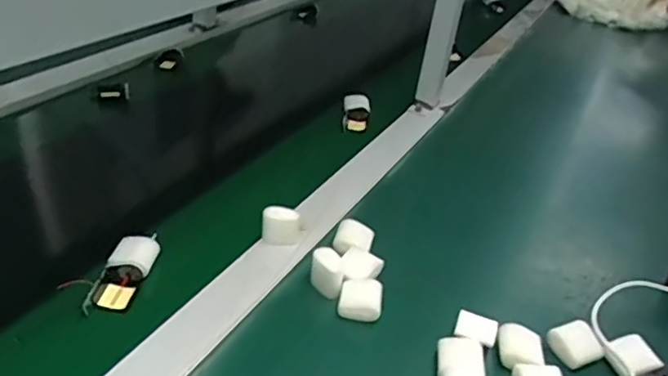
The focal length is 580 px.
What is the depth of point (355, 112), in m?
0.85
